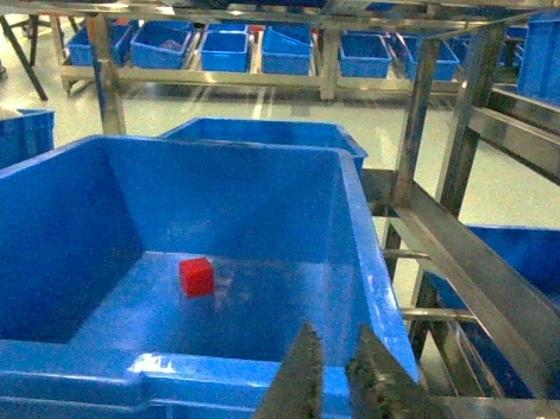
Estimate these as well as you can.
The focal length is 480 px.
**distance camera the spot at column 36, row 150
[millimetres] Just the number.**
1017

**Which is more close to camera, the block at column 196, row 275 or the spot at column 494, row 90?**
block at column 196, row 275

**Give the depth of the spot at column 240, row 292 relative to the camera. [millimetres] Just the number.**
612

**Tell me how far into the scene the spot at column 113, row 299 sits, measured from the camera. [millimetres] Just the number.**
582

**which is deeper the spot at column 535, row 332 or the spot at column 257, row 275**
spot at column 257, row 275

